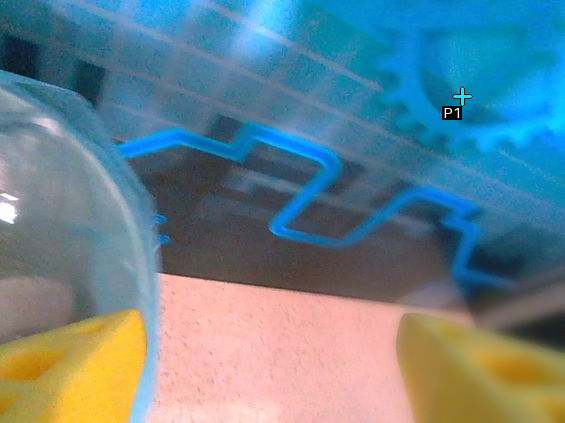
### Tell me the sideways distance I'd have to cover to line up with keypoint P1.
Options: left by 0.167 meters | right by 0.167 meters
right by 0.167 meters

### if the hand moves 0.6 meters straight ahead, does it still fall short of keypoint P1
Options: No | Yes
No

